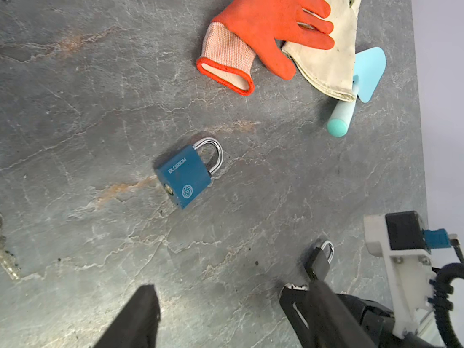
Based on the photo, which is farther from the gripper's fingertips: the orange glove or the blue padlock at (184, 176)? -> The orange glove.
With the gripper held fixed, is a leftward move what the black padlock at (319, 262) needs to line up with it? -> Yes.
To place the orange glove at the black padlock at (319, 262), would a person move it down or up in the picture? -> Down.
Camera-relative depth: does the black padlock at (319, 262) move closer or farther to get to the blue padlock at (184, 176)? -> Closer.
